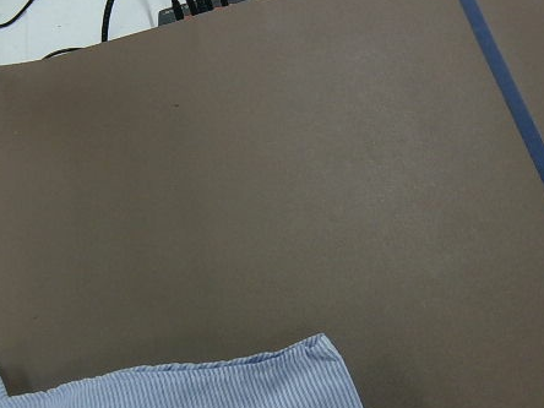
Estimate the real-world distance between pixel (58, 224) and pixel (113, 172).
A: 309 millimetres B: 52 millimetres C: 171 millimetres D: 94 millimetres
-> B
Give me the range from the camera to pixel (302, 261).
A: 103 millimetres B: 623 millimetres C: 342 millimetres D: 188 millimetres
-> C
Pixel (81, 142) is how far from the camera?
A: 722 millimetres B: 404 millimetres
-> B
Distance of pixel (93, 66) relative to pixel (302, 261)?
A: 41 millimetres B: 73 millimetres C: 130 millimetres D: 230 millimetres
-> D
